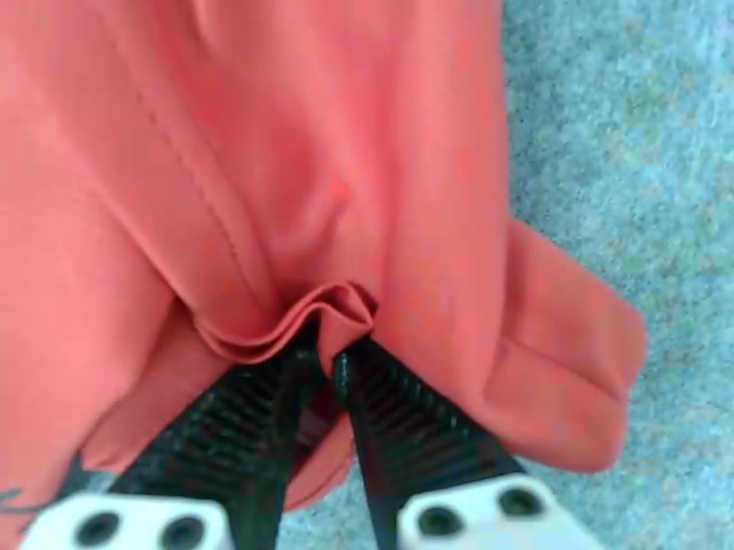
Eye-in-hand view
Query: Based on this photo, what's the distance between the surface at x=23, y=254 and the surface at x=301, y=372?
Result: Approximately 6.4 centimetres.
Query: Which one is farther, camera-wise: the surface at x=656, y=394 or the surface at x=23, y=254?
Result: The surface at x=656, y=394.
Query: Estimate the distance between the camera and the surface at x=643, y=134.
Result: Approximately 12.2 centimetres.
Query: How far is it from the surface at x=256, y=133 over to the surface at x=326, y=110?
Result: Approximately 1.6 centimetres.
